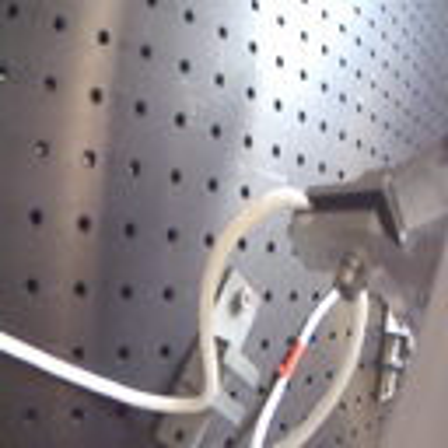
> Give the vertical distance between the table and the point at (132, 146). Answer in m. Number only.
0.000
